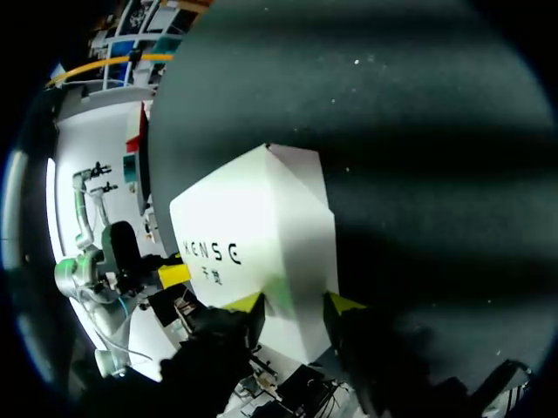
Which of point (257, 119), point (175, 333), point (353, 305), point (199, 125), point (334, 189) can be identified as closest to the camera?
point (353, 305)

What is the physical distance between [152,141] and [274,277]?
69.4cm

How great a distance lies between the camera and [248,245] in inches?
3.98

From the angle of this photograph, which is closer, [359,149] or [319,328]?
[359,149]

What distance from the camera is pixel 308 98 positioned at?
9.9cm

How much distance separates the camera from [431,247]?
0.249 feet

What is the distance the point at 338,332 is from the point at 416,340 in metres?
0.076

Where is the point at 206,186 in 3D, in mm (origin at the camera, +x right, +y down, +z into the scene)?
(-64, -27, 126)

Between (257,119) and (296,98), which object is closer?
(296,98)

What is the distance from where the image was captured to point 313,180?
0.337ft

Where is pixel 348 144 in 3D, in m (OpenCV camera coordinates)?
(0.032, -0.044, 0.093)

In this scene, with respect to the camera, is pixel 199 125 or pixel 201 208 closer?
pixel 201 208

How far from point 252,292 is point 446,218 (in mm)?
124

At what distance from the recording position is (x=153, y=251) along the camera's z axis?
234.1 centimetres

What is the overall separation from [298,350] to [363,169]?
129 millimetres

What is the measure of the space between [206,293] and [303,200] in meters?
0.170

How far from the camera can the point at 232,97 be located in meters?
0.144

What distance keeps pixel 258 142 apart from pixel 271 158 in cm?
6.3

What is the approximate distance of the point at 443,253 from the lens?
7.2 centimetres

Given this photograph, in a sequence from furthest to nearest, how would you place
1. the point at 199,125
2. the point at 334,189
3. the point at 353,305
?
the point at 199,125 → the point at 334,189 → the point at 353,305

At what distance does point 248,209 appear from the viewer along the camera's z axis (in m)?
0.096

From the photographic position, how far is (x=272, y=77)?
110mm

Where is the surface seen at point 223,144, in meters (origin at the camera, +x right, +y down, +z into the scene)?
(-0.070, -0.080, 0.168)
